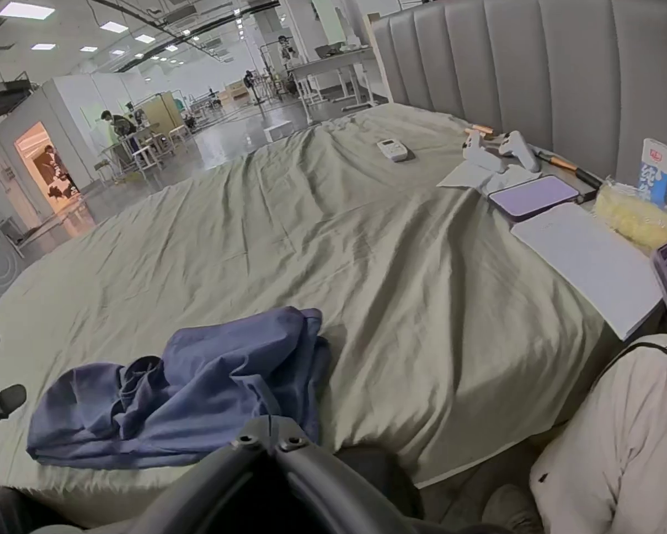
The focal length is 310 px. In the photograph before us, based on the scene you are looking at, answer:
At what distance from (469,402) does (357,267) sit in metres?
0.226

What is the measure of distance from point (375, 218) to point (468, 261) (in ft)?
0.585

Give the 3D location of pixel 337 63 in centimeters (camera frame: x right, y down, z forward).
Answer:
(13.7, -221.2, 299.7)

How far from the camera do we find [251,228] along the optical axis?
590 mm

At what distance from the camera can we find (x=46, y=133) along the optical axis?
4.656m

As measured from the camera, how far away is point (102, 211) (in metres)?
3.701

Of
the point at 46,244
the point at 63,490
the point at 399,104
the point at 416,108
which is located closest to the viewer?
the point at 63,490

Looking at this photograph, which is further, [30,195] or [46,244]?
[30,195]

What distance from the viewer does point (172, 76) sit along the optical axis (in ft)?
19.655

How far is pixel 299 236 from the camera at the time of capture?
521 mm

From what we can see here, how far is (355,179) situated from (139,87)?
8.045 metres

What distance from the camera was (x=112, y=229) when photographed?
0.922m

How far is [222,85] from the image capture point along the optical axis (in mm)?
6508

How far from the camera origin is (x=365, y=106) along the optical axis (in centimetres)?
358.0

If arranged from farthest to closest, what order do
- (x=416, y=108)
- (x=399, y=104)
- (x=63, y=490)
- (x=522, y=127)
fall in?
1. (x=399, y=104)
2. (x=416, y=108)
3. (x=522, y=127)
4. (x=63, y=490)

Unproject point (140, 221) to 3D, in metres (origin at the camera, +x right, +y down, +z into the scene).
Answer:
(-0.610, -0.156, 0.865)

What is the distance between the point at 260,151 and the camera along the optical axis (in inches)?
42.36

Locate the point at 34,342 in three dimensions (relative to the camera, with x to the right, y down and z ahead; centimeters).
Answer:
(-67.2, 16.7, 47.0)

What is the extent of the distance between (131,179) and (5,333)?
526.7 cm

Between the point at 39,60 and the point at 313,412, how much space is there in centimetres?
908.3

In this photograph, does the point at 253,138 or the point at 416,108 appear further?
the point at 253,138

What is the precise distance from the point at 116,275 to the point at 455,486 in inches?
33.71

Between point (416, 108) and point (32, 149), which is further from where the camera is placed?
point (32, 149)
